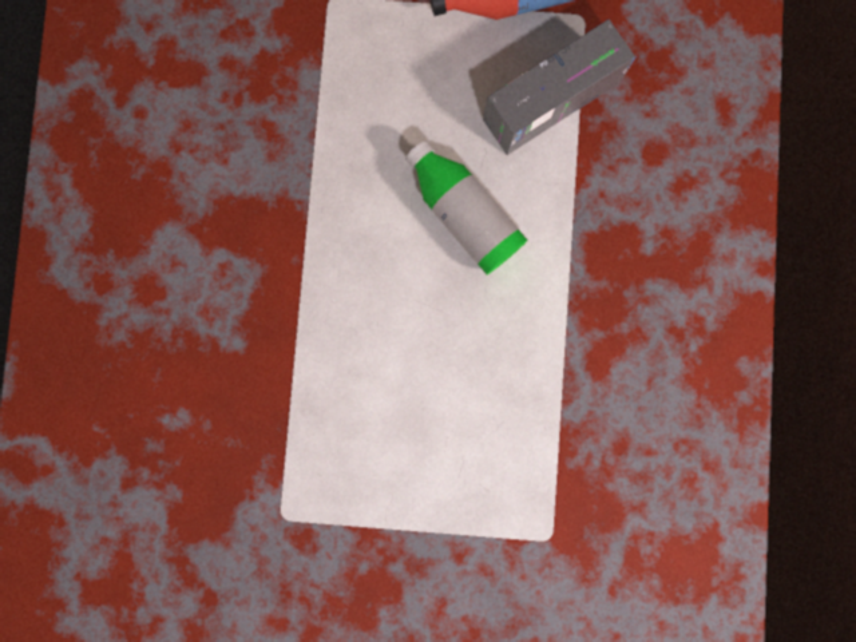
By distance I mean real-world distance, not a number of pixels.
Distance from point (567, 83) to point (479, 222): 6.7 inches
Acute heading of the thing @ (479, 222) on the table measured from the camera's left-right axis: 50°
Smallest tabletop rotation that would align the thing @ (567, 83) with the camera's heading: 56°
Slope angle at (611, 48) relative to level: 0°
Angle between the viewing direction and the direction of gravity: 5°
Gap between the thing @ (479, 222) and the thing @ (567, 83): 2.0 inches
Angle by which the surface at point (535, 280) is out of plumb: 90°
